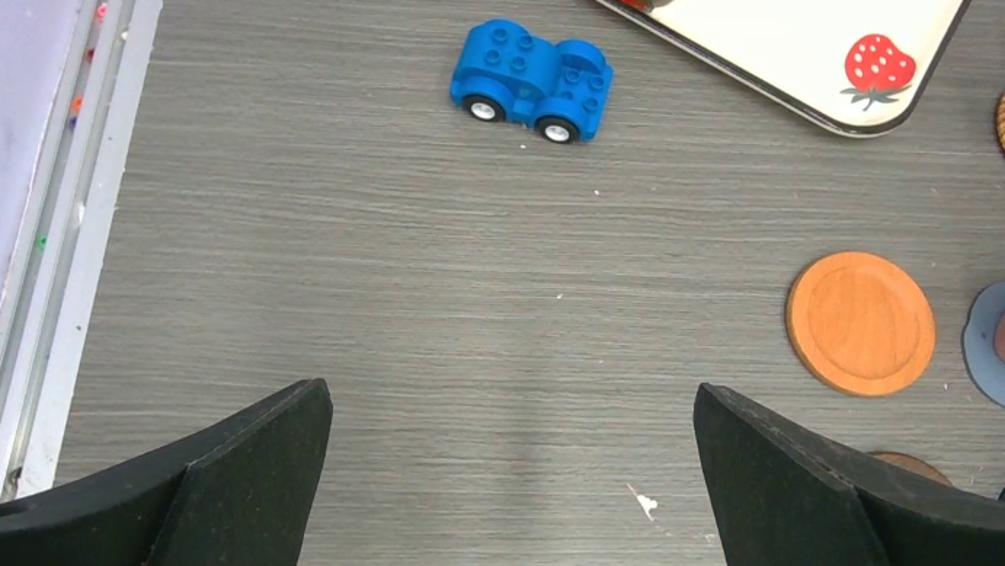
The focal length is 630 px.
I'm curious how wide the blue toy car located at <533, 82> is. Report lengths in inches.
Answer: approx. 1.9 in
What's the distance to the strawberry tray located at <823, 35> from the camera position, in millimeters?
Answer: approx. 433 mm
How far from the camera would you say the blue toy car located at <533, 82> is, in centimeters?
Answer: approx. 37.1 cm
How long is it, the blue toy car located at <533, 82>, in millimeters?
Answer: approx. 92 mm
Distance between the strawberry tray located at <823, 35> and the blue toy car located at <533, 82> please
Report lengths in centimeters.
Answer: approx. 22.0 cm
